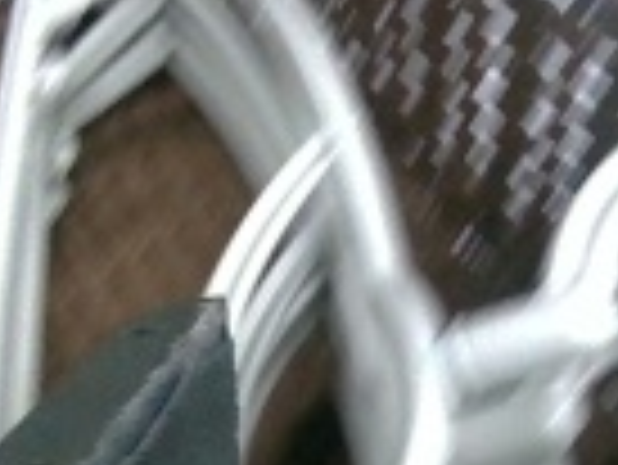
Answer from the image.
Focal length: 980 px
The z-distance from the camera to the surface at (69, 2) is 28.7 centimeters.
Judging by eye, the surface at (502, 6) is 21.0 centimeters from the camera.
The surface at (340, 38) has a depth from the camera of 27.5 centimeters.
Measured from the camera, the surface at (561, 38) is 19.9 centimeters away.
The surface at (295, 124) appears at a camera distance of 26.0 centimeters.
In camera coordinates, the surface at (615, 435) has a depth of 24.1 centimeters.
The distance from the camera to the surface at (96, 318) is 27.0 centimeters.
